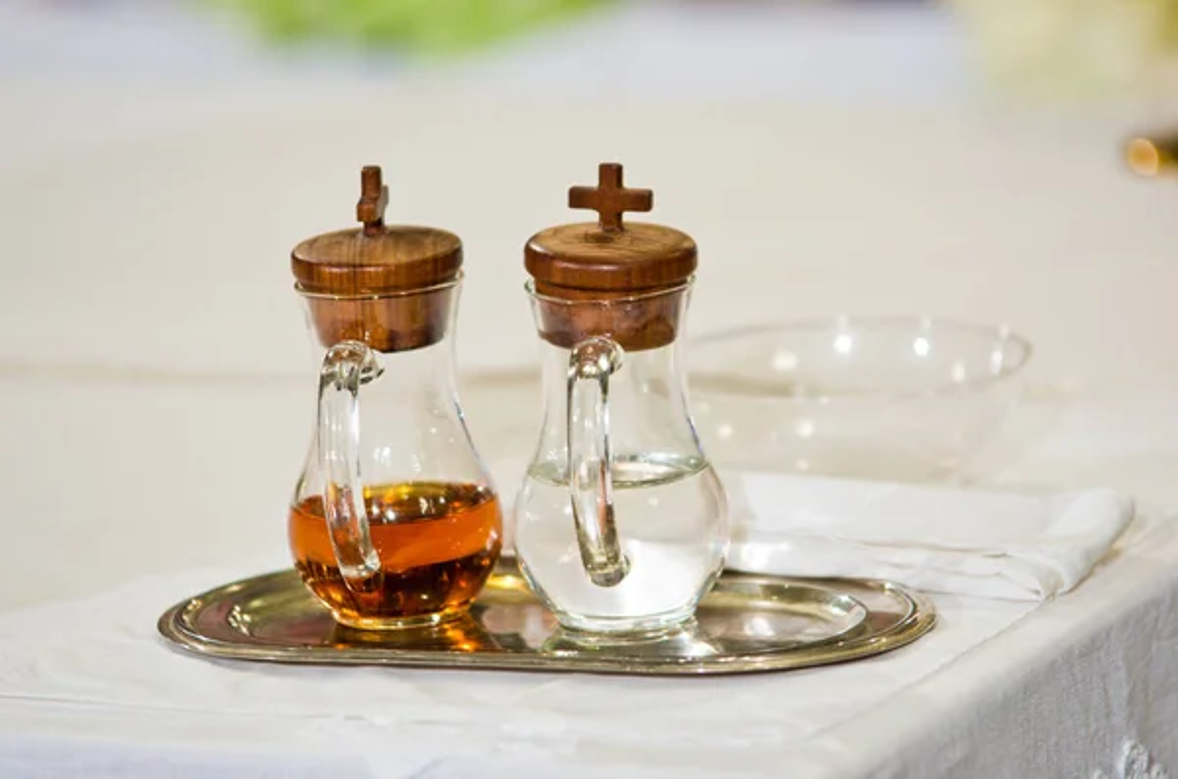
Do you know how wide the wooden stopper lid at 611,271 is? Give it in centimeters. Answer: 5.4cm wide.
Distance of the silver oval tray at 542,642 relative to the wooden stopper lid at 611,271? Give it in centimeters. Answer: Looks like 12.0cm.
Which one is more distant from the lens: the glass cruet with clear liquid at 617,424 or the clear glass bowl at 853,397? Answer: That would be the clear glass bowl.
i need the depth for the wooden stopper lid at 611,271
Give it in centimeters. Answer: The depth is 88.1cm.
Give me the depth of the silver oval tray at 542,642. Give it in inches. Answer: I'd estimate 36.0in.
